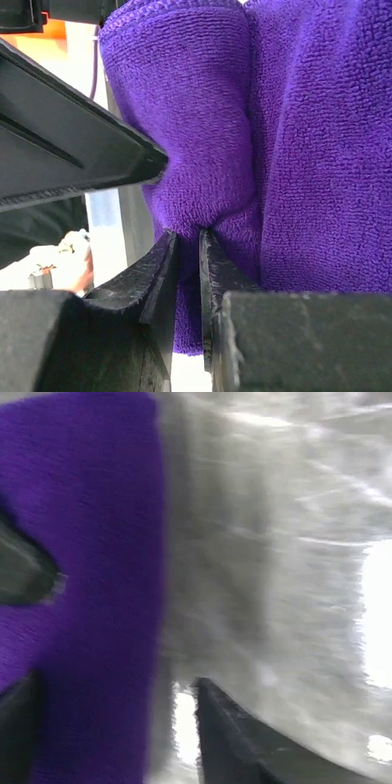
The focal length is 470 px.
(1) Check whether the purple towel at pixel (78,520) sits less than 8 cm away from the jaw tips. Answer in JSON.
Solution: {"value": true}
